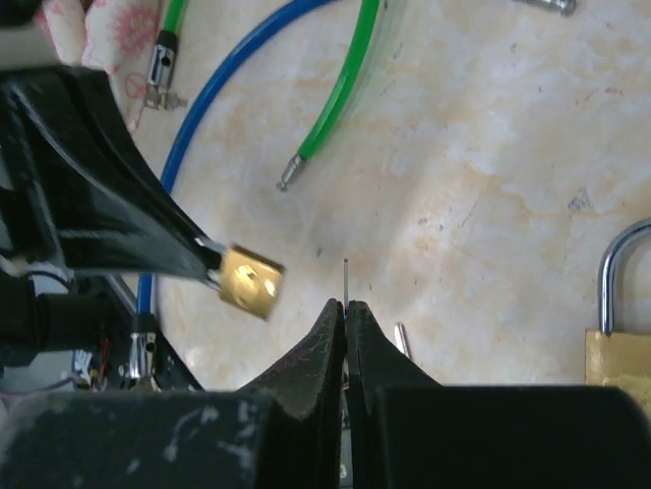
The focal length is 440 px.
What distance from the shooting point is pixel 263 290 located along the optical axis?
0.752 ft

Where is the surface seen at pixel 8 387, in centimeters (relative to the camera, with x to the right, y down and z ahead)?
(-48.5, 22.0, 71.1)

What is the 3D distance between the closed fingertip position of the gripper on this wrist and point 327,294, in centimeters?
15.8

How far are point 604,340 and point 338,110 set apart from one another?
0.697 feet

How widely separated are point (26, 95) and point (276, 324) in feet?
0.678

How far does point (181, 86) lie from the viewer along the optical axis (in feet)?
1.541

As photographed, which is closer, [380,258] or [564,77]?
[564,77]

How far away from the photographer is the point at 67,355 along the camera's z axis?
57.9 centimetres

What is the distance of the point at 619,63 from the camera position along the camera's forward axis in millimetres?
197

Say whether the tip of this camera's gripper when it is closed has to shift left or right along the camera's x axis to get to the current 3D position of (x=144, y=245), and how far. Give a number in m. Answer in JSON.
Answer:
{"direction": "left", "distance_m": 0.102}

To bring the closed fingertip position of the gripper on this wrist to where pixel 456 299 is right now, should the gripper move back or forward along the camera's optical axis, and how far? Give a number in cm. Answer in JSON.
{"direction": "forward", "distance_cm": 9.3}

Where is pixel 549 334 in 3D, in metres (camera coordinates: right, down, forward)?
(0.110, 0.044, 0.206)

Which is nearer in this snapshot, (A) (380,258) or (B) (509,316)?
(B) (509,316)

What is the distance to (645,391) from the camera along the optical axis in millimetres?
165

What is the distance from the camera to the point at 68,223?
0.768 feet

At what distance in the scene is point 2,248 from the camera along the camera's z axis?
235 mm

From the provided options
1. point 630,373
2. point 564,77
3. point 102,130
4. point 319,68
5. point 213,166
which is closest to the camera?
point 630,373

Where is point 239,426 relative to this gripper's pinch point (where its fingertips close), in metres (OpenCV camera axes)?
(-0.015, -0.008, -0.116)

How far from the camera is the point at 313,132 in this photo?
12.25 inches

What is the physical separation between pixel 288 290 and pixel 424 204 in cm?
12.7

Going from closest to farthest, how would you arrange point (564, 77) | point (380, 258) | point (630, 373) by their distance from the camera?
point (630, 373) → point (564, 77) → point (380, 258)

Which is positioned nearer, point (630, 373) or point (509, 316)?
point (630, 373)

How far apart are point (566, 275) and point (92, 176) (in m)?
0.233

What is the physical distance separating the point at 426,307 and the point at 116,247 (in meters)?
0.173

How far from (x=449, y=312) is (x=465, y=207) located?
2.36 inches

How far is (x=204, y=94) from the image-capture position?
422 mm

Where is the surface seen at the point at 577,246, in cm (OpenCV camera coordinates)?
(12.2, 0.1, 20.2)
